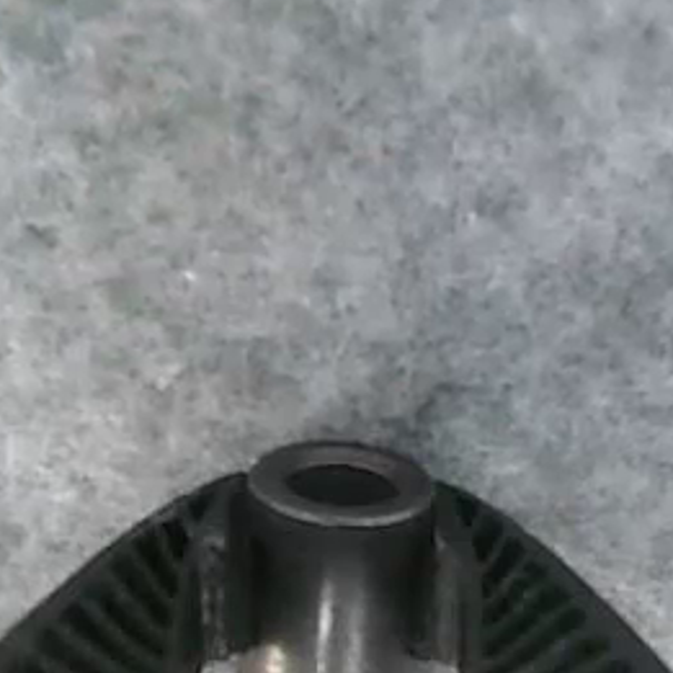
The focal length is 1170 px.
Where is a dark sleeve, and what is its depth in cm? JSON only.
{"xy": [328, 651], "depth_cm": 11.2}
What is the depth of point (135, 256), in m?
0.118
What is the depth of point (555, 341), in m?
0.117
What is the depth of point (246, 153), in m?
0.114
